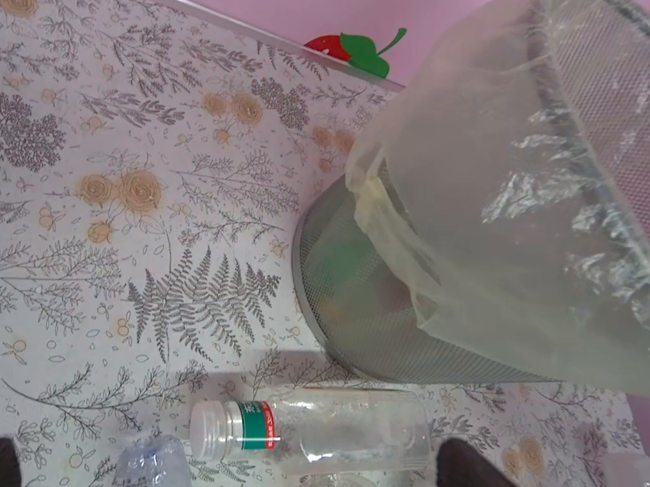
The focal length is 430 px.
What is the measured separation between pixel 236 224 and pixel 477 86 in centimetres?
25.9

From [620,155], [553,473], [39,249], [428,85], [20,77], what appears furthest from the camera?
[553,473]

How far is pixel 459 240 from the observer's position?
0.810 ft

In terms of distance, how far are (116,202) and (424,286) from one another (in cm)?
26.6

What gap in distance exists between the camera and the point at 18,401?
28.0 centimetres

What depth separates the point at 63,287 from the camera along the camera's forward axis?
1.040ft

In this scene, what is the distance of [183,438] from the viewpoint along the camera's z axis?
345 mm

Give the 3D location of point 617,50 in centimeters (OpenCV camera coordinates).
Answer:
(20.7, -13.4, 35.6)

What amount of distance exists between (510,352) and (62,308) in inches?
12.28

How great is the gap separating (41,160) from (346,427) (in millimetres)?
352

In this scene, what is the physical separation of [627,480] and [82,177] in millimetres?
691

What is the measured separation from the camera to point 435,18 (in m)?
0.598

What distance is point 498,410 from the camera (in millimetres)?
564

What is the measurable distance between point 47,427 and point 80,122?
24.6 centimetres

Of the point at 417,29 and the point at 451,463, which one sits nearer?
the point at 451,463

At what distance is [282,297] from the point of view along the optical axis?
437mm

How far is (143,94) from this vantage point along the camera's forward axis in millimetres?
410

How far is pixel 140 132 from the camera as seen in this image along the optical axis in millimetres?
396

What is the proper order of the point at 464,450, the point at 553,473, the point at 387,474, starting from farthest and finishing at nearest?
the point at 553,473 → the point at 387,474 → the point at 464,450

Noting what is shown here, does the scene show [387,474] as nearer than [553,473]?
Yes

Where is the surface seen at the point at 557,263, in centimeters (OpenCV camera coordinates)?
(10.4, 0.8, 22.8)

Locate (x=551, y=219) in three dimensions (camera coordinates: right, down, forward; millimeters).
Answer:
(101, -12, 225)

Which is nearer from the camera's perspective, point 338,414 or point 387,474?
point 338,414
